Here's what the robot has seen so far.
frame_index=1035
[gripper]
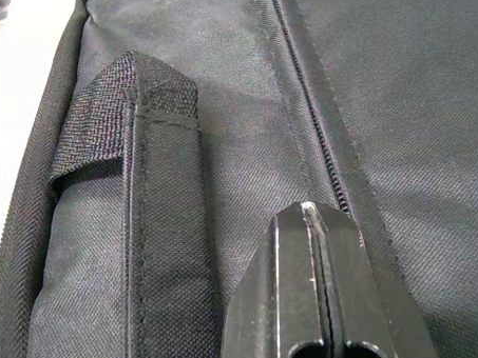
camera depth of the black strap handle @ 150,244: 0.094 meters.
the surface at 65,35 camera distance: 0.203 meters.
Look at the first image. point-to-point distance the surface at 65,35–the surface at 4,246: 0.127 meters.
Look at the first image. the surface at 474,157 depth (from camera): 0.102 meters.
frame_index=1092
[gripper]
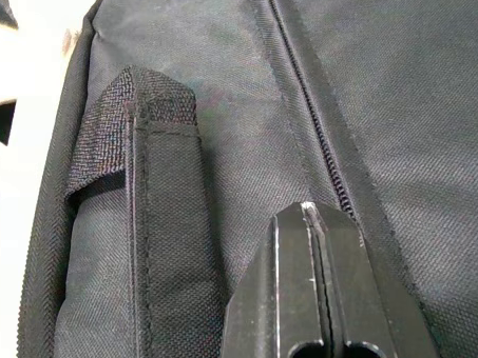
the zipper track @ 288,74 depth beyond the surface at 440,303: 0.062 meters.
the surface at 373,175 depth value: 0.105 meters.
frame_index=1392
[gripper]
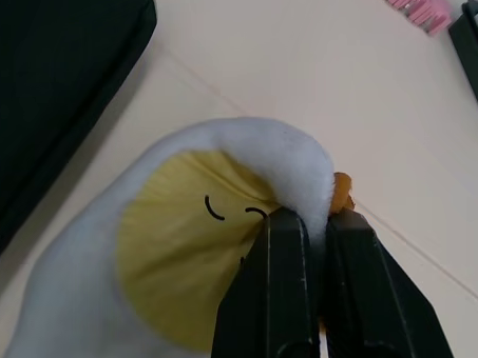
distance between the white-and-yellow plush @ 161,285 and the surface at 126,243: 0.014 meters.
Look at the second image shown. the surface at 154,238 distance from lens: 0.104 meters.
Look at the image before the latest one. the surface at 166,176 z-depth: 0.116 meters.
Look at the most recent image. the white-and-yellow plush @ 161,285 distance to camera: 0.104 meters.
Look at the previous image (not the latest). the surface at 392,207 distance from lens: 0.098 meters.
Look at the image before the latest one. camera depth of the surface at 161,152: 0.120 meters.
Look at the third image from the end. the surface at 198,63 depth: 0.150 meters.
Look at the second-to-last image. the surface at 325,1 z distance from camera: 0.162 meters.
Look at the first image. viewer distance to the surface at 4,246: 0.114 meters.
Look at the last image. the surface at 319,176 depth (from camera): 0.090 meters.
